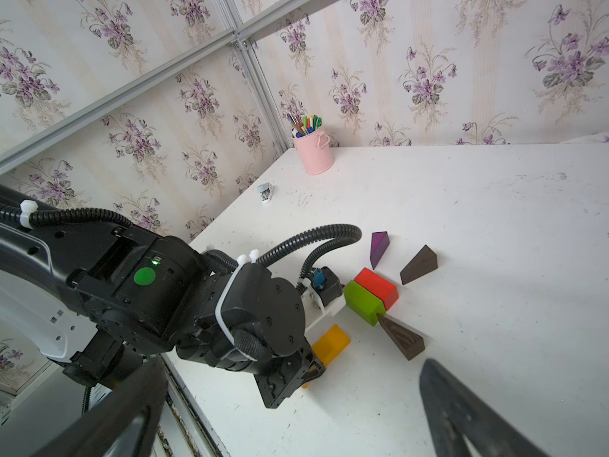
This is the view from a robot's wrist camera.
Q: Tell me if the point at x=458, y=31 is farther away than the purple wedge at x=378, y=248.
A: yes
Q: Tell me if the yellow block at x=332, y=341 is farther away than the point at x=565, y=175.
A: no
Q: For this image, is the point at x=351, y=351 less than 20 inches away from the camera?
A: yes
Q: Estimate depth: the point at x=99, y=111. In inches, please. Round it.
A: 22 inches
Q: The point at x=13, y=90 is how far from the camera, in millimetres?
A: 475 millimetres
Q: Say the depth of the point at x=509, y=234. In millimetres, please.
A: 416 millimetres
